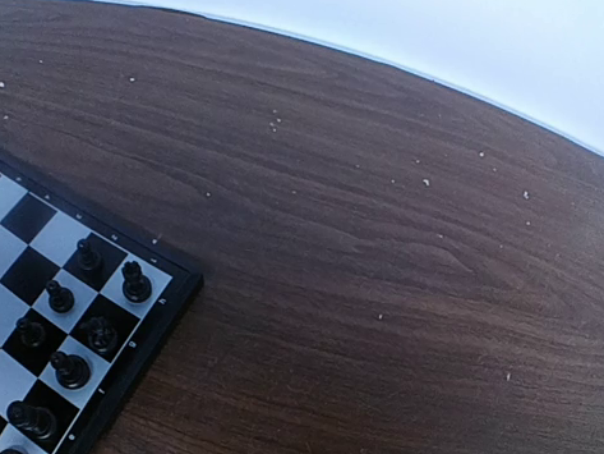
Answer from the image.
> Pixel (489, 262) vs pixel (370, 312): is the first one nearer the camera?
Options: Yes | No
No
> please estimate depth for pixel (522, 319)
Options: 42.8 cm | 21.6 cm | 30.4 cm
30.4 cm
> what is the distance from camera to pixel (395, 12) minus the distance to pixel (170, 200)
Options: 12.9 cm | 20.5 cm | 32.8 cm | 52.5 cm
12.9 cm
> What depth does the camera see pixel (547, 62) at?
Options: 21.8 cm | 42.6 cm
42.6 cm
